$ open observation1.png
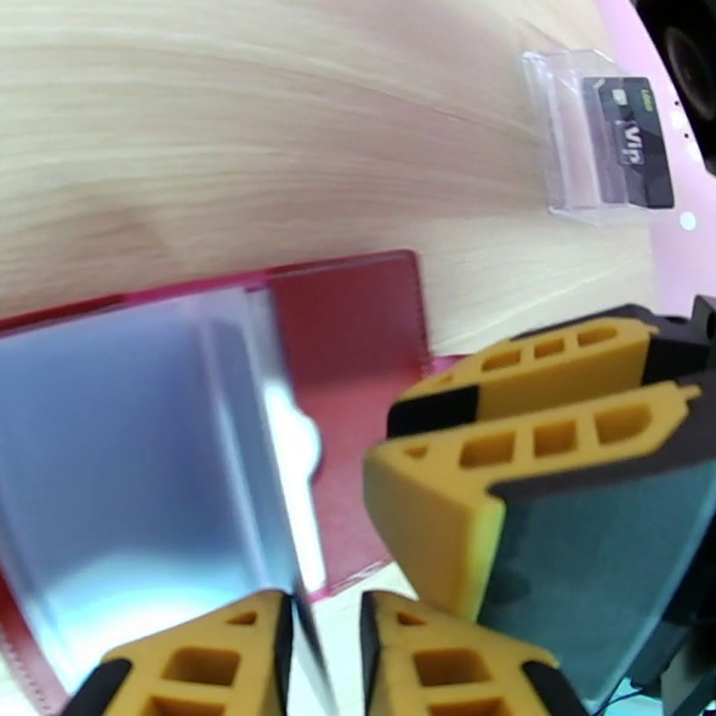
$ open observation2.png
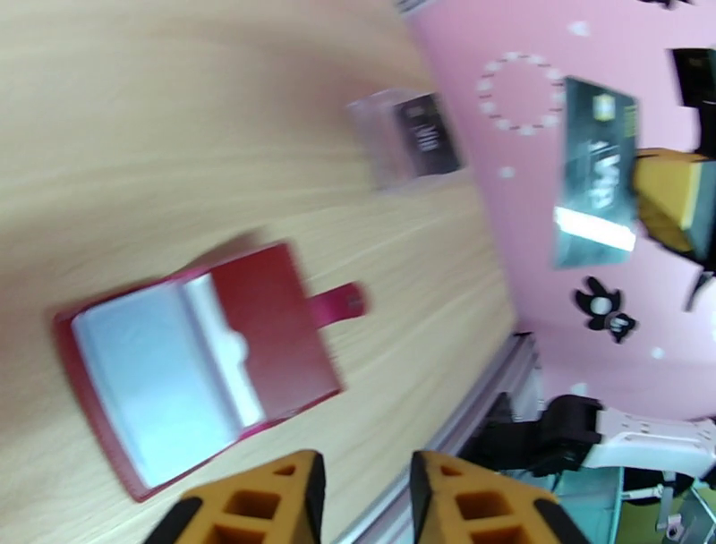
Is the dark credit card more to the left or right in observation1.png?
Right

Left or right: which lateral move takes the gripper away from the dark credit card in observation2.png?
Left

